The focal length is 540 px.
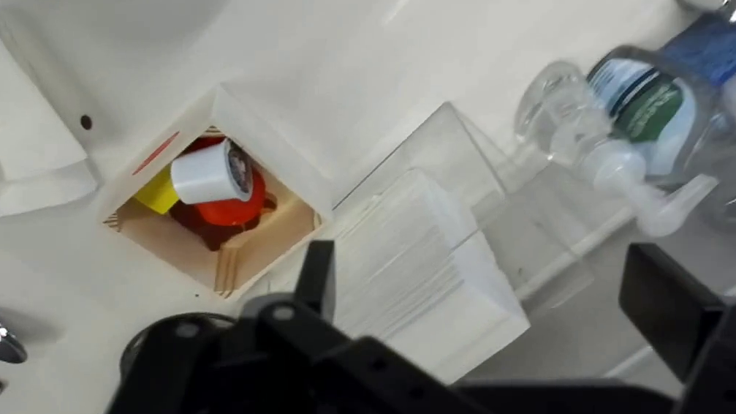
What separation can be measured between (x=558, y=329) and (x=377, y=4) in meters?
0.386

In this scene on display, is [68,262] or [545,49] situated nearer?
[545,49]

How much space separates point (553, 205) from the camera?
0.551 metres

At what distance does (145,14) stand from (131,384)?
36.6 centimetres

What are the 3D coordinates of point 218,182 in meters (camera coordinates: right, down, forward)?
(-0.108, -0.018, 0.389)

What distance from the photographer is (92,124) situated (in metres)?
0.436

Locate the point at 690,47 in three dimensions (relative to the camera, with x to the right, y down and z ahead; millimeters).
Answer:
(275, -136, 453)

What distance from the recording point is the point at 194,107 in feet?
1.426

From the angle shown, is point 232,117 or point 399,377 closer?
point 399,377

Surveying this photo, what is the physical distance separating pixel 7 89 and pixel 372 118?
0.910 ft

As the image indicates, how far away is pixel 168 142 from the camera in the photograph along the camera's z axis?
0.422 m

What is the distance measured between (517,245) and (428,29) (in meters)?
0.256

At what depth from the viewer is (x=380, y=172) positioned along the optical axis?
1.639ft

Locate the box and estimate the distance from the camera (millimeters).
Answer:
[272,155], 431 millimeters

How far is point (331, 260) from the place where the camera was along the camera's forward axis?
145mm

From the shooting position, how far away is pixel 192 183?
15.41 inches

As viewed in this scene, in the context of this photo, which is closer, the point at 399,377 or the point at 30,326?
the point at 399,377

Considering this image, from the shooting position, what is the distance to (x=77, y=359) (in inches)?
23.26
